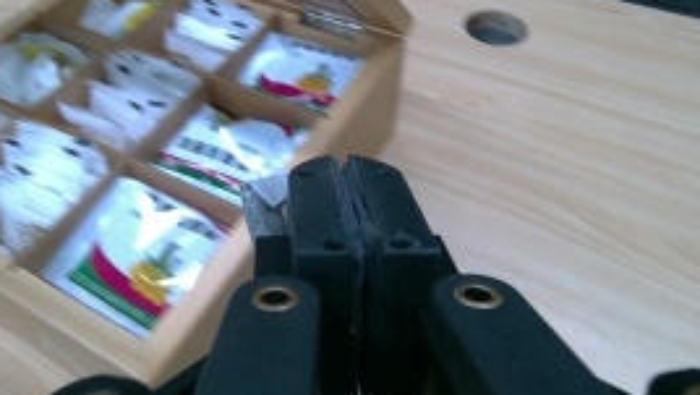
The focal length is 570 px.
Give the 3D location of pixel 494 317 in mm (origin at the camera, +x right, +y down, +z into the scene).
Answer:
(17, 14, 69)

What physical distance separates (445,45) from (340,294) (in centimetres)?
39.6

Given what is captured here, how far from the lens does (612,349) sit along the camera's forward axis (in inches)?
11.60

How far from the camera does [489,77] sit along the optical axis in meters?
0.423

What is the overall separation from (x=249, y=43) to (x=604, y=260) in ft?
0.760

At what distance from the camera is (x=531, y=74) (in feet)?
1.398

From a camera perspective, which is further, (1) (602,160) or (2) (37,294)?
(1) (602,160)

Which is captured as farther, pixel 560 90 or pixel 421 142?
pixel 560 90

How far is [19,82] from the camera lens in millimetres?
327

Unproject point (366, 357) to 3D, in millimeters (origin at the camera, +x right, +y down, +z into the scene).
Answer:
(2, 23, 83)

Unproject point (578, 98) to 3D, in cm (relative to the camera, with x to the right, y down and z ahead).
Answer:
(15.9, -7.0, 41.2)

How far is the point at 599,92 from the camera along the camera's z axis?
41.6 cm

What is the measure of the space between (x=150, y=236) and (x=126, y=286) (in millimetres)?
23

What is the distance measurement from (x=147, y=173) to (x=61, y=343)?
0.269ft

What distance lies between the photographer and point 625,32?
0.464m

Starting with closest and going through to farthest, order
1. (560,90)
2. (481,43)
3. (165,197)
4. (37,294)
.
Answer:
(37,294)
(165,197)
(560,90)
(481,43)

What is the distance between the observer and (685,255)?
0.331 m

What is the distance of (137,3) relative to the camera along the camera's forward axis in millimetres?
360

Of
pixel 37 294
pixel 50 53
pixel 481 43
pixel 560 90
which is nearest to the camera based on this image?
pixel 37 294

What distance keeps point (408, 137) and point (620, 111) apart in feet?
0.487

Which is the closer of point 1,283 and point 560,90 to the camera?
point 1,283

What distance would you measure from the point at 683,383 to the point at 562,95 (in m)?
0.381

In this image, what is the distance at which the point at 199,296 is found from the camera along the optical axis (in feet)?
0.705
